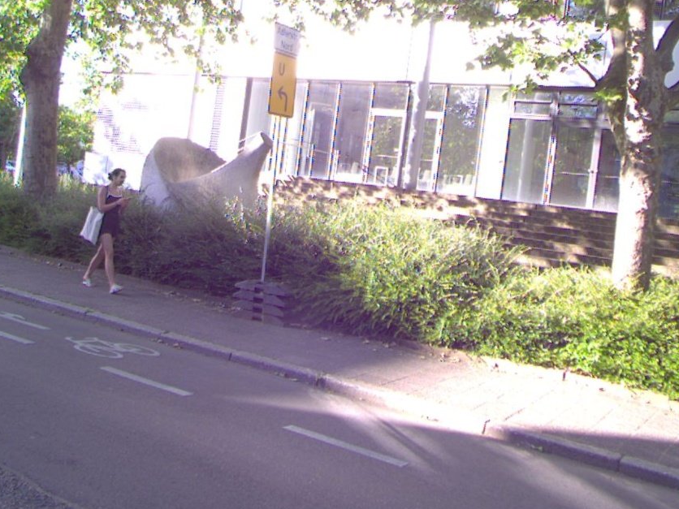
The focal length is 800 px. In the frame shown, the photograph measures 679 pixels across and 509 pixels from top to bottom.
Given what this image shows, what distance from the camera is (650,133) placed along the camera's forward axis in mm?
8295

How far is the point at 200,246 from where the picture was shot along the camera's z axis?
35.8 feet

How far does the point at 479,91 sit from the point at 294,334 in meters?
20.3

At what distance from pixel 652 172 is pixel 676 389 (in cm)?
214

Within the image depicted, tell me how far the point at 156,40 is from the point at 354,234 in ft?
26.1

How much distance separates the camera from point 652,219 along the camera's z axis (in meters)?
8.41

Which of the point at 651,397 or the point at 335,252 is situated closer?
the point at 651,397

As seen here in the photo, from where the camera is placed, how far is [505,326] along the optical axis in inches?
340

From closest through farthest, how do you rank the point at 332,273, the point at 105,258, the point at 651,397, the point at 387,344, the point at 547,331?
1. the point at 651,397
2. the point at 547,331
3. the point at 387,344
4. the point at 332,273
5. the point at 105,258

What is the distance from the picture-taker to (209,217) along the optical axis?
1114cm

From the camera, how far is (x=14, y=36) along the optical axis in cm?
1459

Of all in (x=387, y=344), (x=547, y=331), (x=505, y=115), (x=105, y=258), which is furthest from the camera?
(x=505, y=115)

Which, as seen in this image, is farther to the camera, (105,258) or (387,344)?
(105,258)

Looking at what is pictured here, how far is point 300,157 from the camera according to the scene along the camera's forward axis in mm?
26206

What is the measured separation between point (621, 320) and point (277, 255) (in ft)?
13.9

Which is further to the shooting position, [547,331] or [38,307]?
[38,307]

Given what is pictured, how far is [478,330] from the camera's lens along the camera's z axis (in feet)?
28.6

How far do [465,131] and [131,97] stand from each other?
43.0 ft

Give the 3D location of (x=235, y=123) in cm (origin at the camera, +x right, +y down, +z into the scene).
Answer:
(-359, -437, 2745)

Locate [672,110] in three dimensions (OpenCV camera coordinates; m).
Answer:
(3.54, -1.47, 8.45)

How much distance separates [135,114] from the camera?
30.0 metres

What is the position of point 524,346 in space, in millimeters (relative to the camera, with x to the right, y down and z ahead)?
(1953, 927, 8562)

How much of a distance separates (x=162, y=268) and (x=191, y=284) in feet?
1.63
